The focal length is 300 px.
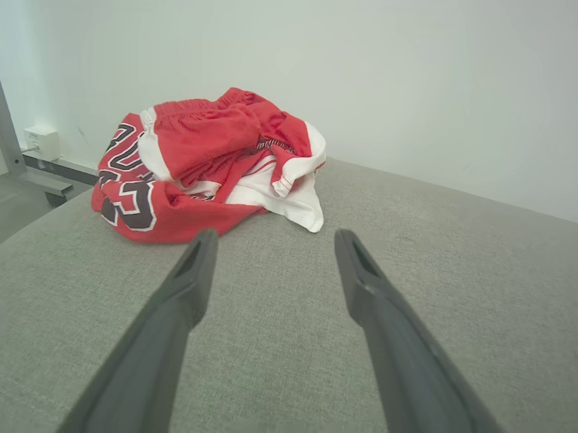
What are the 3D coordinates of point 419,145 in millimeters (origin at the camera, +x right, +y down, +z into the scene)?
(294, -159, 679)

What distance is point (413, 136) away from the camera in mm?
674

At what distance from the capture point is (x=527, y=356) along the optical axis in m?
0.228

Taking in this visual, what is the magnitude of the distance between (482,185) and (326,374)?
673mm

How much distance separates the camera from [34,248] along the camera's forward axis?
0.787ft

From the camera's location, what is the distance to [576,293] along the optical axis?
0.298 m

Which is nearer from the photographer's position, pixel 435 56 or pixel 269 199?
pixel 269 199

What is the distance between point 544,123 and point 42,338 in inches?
33.82

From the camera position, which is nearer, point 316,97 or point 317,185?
point 317,185

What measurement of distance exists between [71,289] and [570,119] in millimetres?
869

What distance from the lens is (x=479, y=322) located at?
24.6 cm

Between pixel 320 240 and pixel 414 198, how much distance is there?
0.642 ft

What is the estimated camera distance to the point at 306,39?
0.629m

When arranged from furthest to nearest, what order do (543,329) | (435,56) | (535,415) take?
(435,56)
(543,329)
(535,415)

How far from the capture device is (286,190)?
282mm

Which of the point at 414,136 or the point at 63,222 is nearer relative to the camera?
the point at 63,222

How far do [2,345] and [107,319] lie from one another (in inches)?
2.58

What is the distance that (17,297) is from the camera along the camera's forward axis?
198mm

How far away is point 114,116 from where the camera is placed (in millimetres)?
790

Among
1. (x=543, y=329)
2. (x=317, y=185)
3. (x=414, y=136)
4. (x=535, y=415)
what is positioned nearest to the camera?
(x=535, y=415)

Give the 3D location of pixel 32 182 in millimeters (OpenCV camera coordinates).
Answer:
(-719, -98, 750)

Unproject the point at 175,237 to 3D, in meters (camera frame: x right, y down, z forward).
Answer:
(-0.101, 0.019, 0.251)

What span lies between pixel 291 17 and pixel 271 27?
0.045 meters
